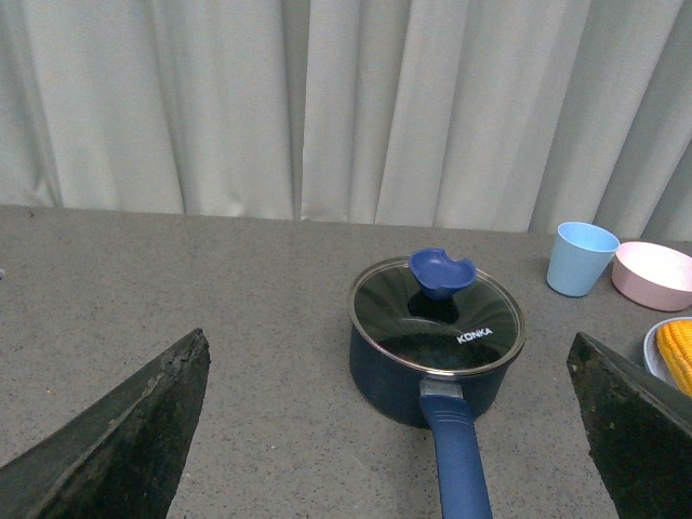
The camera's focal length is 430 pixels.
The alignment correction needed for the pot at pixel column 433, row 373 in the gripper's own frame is 6.1 centimetres right and 18.4 centimetres down.
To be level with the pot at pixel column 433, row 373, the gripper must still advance 18.1 centimetres.
